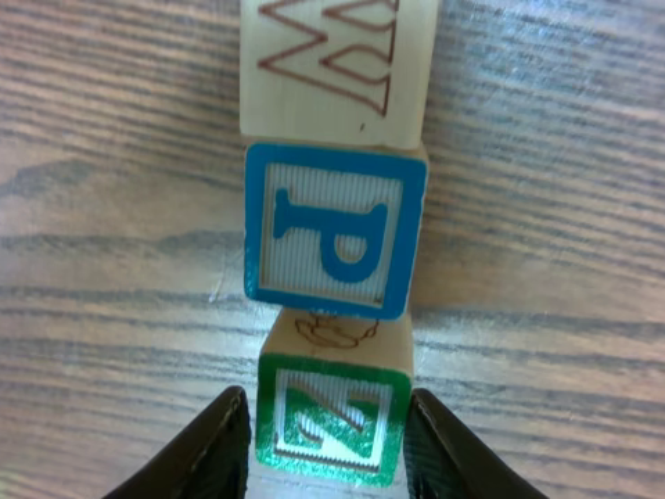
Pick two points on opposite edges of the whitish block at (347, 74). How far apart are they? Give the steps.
Physical span ≈ 2.9 cm
Opposite edges: (241, 74), (428, 74)
Span in the image = 428 − 241 = 187 px
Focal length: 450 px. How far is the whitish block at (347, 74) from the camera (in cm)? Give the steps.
Distance from the camera = focal length × physical span ÷ span in the image = 450 × 2.9 ÷ 187 = 7.0 cm
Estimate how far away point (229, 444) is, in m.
0.079
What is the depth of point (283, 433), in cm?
9.2
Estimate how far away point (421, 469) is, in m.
0.080
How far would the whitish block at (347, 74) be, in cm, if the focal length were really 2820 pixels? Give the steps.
Distance from the camera = focal length × physical span ÷ span in the image = 2820 × 2.9 ÷ 187 = 43.7 cm
